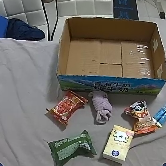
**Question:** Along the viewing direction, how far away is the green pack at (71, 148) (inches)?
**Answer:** Maybe 20.2 in.

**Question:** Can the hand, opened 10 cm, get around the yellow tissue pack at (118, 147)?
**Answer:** yes

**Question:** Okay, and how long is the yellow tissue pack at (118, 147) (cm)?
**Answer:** Around 9.7 cm, longest side.

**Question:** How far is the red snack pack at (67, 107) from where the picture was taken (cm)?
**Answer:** 56.9 cm, roughly.

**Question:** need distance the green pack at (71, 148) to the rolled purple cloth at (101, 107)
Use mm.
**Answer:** It comes to 148 mm.

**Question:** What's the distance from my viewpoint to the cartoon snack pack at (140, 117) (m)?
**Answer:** That's 0.535 m.

